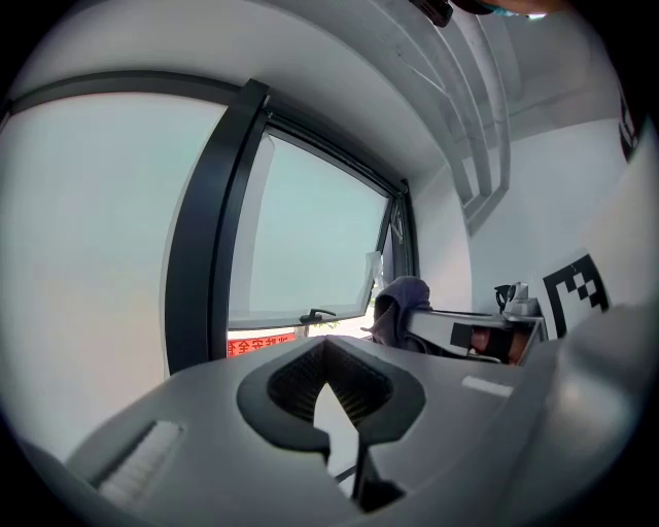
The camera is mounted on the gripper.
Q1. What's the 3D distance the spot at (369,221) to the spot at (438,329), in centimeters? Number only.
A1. 84.4

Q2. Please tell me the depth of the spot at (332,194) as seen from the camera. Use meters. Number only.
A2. 0.709

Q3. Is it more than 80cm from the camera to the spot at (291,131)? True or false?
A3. False

